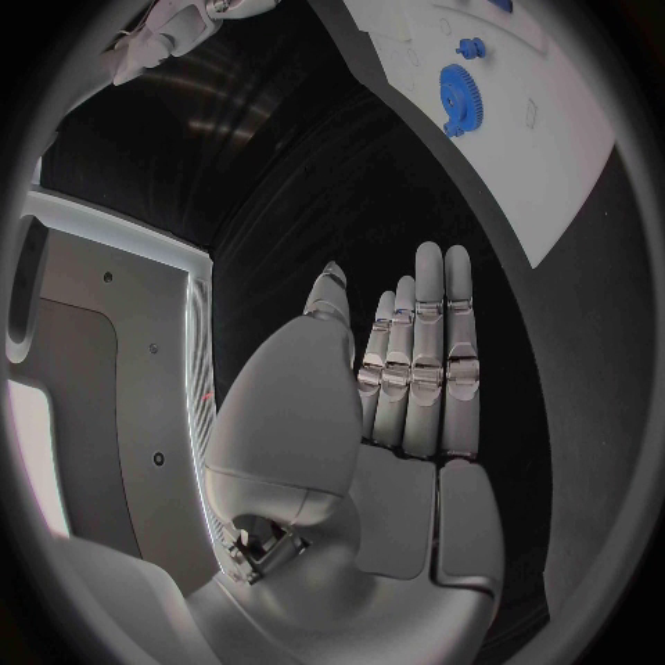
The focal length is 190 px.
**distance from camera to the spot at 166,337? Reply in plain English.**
The picture puts the spot at 166,337 at a depth of 105.8 cm.

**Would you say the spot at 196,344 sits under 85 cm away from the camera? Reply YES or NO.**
NO

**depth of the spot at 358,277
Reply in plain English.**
The camera is separated from the spot at 358,277 by 61.1 cm.

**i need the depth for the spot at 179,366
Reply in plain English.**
Relative to the camera, the spot at 179,366 sits at a depth of 110.0 cm.

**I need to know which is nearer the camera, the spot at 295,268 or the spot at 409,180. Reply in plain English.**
Between the spot at 295,268 and the spot at 409,180, the one that comes first in depth is the spot at 409,180.

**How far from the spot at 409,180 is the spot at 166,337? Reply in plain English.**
The segment joining the spot at 166,337 and the spot at 409,180 has a length of 161.7 cm.

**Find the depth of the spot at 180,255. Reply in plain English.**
The spot at 180,255 has a depth from the camera of 119.3 cm.

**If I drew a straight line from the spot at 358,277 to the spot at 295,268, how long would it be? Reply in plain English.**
The estimated distance from the spot at 295,268 to the spot at 358,277 is 31.3 cm.

